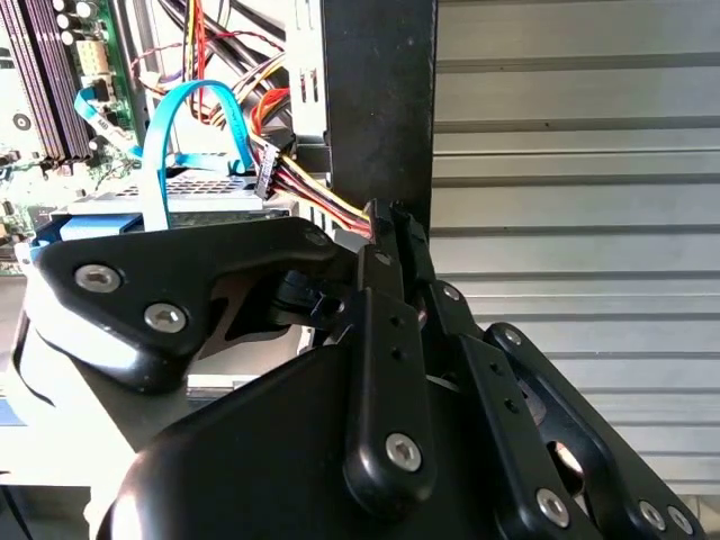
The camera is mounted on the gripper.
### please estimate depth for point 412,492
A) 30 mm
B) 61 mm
B

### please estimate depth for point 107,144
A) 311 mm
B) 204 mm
A

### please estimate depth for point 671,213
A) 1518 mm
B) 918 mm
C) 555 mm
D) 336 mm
D

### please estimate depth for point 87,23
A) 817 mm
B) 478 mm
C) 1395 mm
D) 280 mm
D

